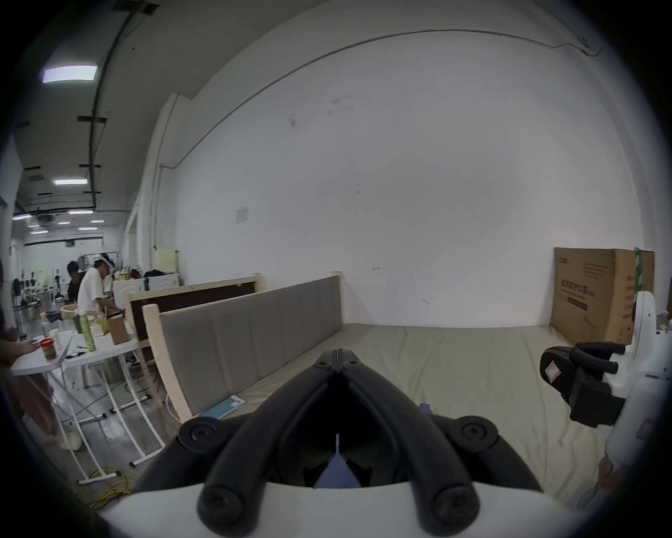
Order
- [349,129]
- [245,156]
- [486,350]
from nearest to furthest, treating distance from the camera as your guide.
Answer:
[486,350] → [349,129] → [245,156]

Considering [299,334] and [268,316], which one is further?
[299,334]

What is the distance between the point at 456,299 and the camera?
42.90 inches

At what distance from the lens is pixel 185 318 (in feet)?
1.547

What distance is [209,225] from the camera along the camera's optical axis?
7.381ft

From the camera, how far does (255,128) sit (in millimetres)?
1771

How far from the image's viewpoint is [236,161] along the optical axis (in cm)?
193.2

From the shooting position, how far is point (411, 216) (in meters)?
1.180

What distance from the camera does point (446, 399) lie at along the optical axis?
1.634 feet

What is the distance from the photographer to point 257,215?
1787mm

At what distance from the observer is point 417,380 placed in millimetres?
641

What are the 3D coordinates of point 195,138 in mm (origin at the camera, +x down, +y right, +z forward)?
(-2278, -2439, 2385)

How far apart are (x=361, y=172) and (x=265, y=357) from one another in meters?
1.286

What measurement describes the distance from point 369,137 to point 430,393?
1.562 meters

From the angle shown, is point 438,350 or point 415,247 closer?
point 438,350

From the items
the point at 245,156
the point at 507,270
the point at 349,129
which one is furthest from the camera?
the point at 245,156

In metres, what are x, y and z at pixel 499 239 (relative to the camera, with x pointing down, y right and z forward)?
(-0.184, 0.993, 0.933)

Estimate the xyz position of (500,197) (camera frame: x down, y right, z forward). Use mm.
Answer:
(-447, 1008, 897)

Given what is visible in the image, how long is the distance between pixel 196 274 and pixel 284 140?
7.499 ft

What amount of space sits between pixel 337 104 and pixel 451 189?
119.5 centimetres

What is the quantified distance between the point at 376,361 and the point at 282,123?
2157 mm

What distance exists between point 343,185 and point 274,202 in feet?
2.220

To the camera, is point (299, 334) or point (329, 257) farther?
point (329, 257)
